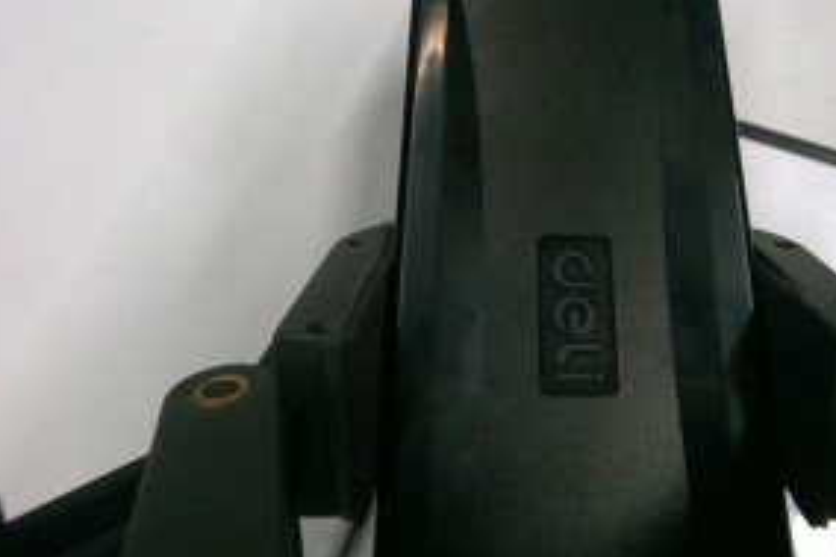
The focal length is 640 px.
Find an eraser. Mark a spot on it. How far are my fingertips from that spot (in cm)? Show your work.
Where the fingertips would meet: pixel (561, 275), depth ≈ 11.4 cm
Eraser: pixel (566, 246), depth ≈ 8.0 cm
Forward = object depth - fingertip depth = 8.0 - 11.4 = -3.4 cm
Right of the fingertips ≈ -0.2 cm
Down from the fingertips ≈ -0.6 cm
Straight-line distance = sqrt(forward^2 + right^2 + down^2) = sqrt((-3.4)^2 + (-0.2)^2 + (-0.6)^2) = 3.5 cm
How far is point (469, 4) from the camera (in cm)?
9.2
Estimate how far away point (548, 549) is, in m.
0.067
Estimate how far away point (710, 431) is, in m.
0.072
